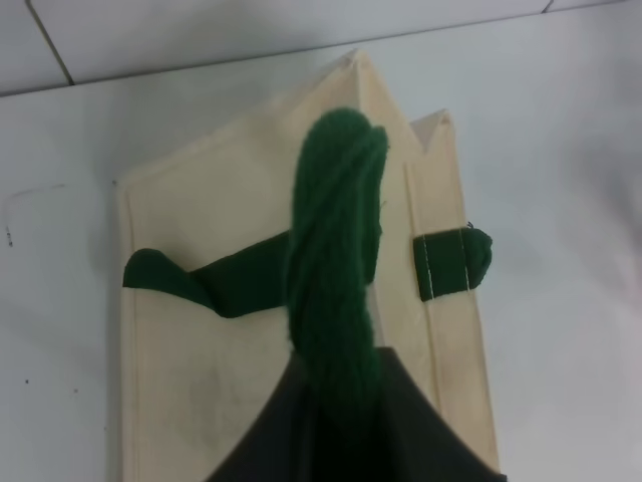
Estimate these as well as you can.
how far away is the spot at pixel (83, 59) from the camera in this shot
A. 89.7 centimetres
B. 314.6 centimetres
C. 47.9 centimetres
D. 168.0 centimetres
C. 47.9 centimetres
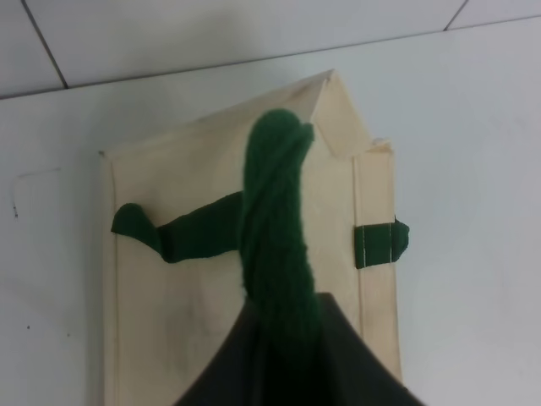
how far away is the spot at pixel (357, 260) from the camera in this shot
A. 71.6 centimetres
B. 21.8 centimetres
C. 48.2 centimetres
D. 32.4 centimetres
C. 48.2 centimetres
